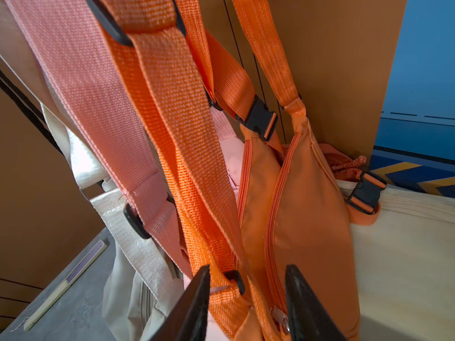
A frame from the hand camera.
<question>From the jaws, how far left or right is the orange bag @ column 305, row 221?</question>
<answer>I'd say 3.5 inches to the right.</answer>
<question>Tell me how much farther the gripper must advance to line up with the orange bag @ column 305, row 221.</question>
<answer>Around 6.6 inches to go.</answer>
